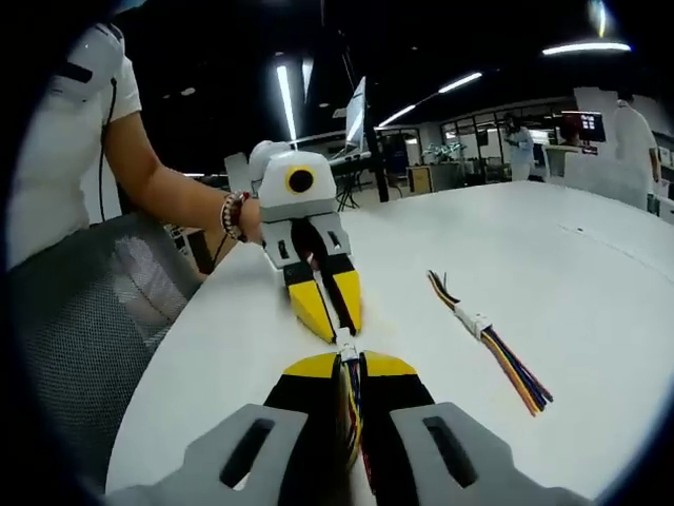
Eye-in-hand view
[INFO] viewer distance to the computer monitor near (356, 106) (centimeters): 63.2
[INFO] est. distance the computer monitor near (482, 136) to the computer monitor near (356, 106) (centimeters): 464.9
